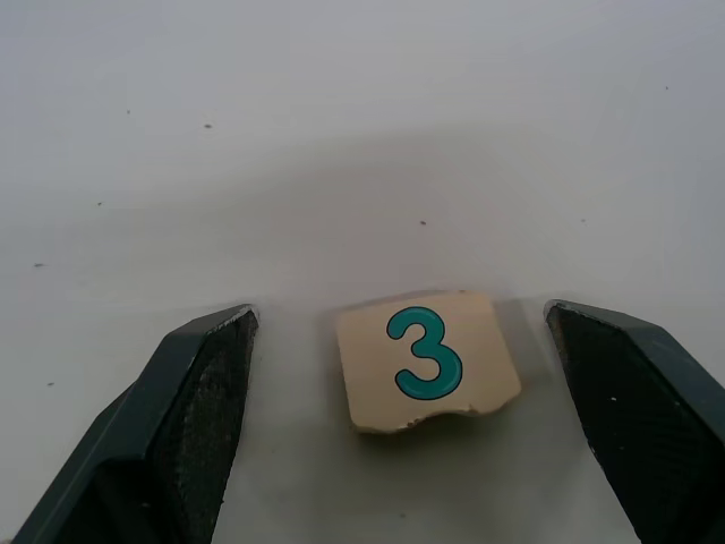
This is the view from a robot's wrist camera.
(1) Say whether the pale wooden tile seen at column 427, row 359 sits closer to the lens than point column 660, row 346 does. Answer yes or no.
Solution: no
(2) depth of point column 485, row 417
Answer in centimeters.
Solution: Close to 9.3 centimeters.
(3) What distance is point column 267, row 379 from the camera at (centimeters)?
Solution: The depth is 9.9 centimeters.
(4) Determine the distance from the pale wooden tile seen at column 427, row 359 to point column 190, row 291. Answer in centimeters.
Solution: That's roughly 6.0 centimeters.
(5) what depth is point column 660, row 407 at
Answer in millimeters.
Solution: Estimated at 64 millimeters.
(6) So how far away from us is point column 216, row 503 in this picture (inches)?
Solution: Its depth is about 2.9 inches.
